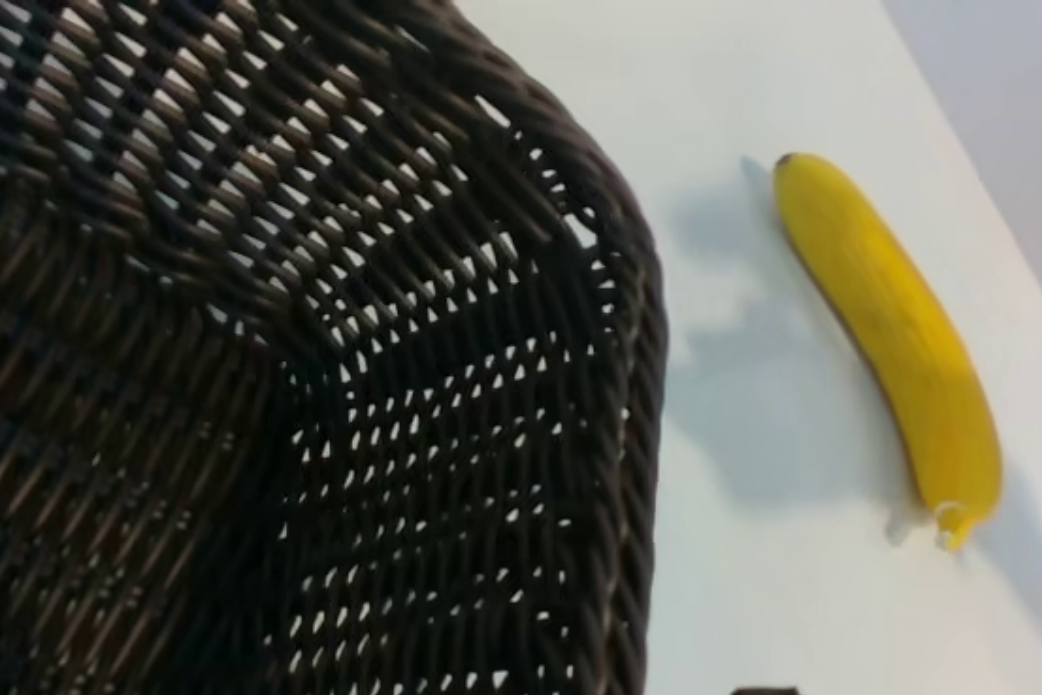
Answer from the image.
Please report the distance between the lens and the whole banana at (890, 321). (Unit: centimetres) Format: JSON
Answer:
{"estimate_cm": 43.4}
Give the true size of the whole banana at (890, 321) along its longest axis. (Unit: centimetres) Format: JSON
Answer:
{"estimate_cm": 17.9}
